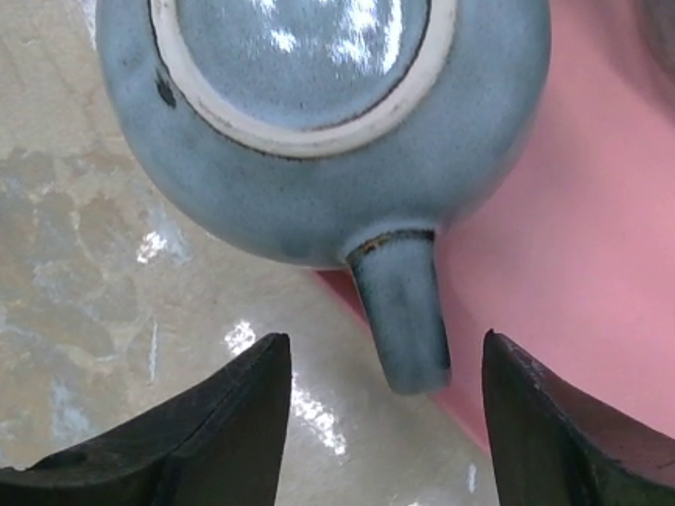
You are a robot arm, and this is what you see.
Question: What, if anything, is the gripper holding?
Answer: The gripper doesn't appear to be holding anything, as its fingers are open with a gap between them.

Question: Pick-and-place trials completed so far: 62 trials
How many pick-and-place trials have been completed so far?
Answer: 62 trials

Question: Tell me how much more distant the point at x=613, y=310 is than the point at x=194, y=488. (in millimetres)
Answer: approximately 109 mm

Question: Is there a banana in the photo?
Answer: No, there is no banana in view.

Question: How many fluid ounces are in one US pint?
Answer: There are 16 US fluid ounces in one US pint.

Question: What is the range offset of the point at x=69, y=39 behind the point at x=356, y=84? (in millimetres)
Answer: approximately 99 mm

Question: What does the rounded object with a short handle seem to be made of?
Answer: It seems to be made of glazed ceramic.

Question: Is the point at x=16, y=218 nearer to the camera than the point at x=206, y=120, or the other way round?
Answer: the point at x=206, y=120

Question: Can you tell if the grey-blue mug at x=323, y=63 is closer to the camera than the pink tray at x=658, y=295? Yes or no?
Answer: yes

